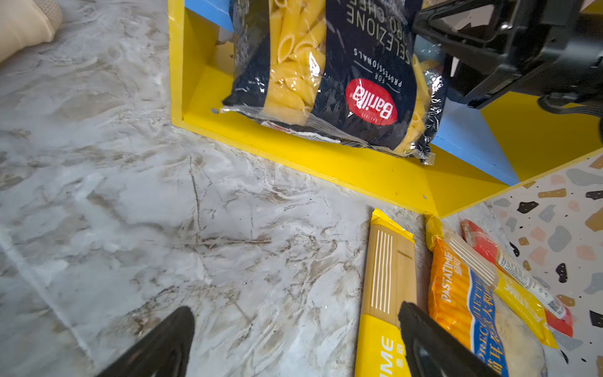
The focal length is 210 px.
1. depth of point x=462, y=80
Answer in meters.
Approx. 0.214 meters.
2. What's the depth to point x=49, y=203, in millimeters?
Approx. 184 millimeters.
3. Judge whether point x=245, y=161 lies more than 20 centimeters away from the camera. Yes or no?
Yes.
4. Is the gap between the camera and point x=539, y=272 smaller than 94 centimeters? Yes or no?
Yes.
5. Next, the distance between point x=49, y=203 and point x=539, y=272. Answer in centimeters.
Approx. 94.3 centimeters.
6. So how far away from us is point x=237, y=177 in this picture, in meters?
Approx. 0.278 meters.
